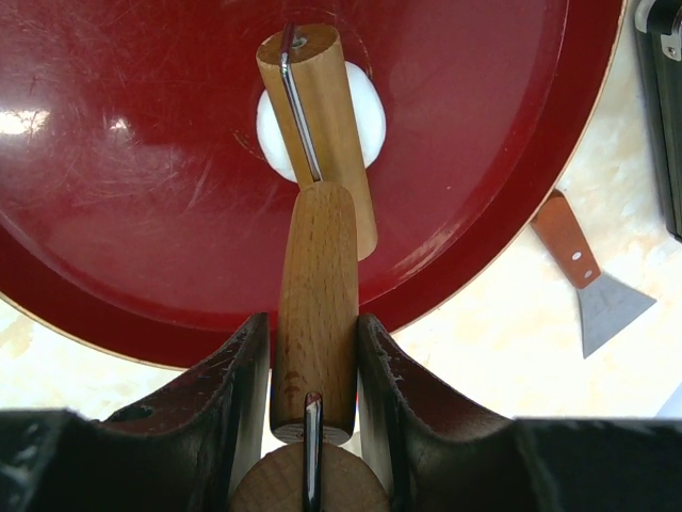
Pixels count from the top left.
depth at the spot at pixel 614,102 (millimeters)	281
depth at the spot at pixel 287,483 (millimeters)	92
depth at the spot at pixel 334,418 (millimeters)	117
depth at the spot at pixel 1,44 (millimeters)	160
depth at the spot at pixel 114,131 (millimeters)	190
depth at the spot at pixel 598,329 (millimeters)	427
